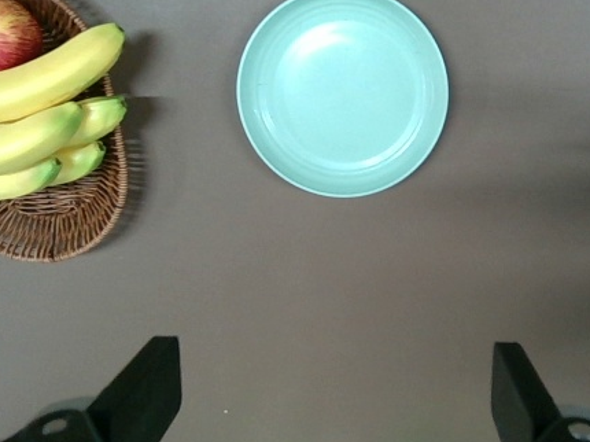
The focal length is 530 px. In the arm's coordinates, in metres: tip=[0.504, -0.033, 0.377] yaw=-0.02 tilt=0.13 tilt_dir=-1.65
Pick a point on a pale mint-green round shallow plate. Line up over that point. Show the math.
Pale mint-green round shallow plate: pixel (343, 89)
Spot straight below the gripper: (362, 150)
Error right in the picture ≈ -0.017 m
Error up in the picture ≈ 0.061 m
Picture right, in the arm's axes = (cos(yaw), sin(yaw)) = (cos(-0.02), sin(-0.02)) = (1.000, -0.020)
Picture up, in the arm's axes = (-sin(yaw), cos(yaw)) = (0.020, 1.000)
Move = error right * picture right + error up * picture up = -0.017 * (1.000, -0.020) + 0.061 * (0.020, 1.000) = (-0.016, 0.061) m
New position = tip + move = (0.504, -0.033) + (-0.016, 0.061) = (0.488, 0.028) m
Distance to move = sqrt((-0.016)^2 + 0.061^2) = 0.063 m
Already lined up (within 0.02 m)? 0.063 >= 0.02, so no
